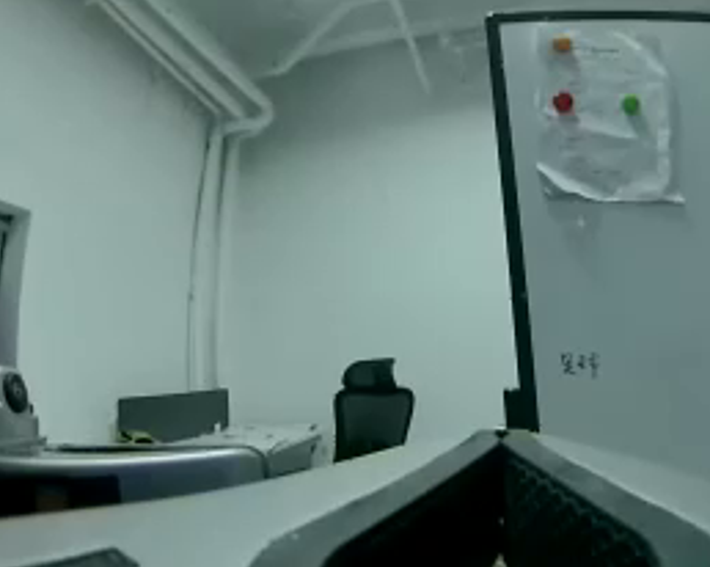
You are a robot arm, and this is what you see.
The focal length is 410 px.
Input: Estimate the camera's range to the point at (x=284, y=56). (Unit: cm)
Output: The distance from the camera to the point at (x=284, y=56) is 265.3 centimeters.
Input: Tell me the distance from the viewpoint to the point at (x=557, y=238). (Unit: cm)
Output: In camera coordinates, the point at (x=557, y=238) has a depth of 47.7 centimeters.
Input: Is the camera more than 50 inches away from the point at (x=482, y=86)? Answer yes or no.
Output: yes
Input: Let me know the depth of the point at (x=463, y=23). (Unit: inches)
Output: Seen from the camera, the point at (x=463, y=23) lies at a depth of 91.3 inches.
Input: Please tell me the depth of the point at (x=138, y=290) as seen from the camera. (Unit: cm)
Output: The z-distance from the camera to the point at (x=138, y=290) is 236.2 centimeters.
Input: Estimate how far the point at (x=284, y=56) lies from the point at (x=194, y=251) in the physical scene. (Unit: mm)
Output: A straight line from the point at (x=194, y=251) to the point at (x=284, y=56) would be 1386 millimeters long.
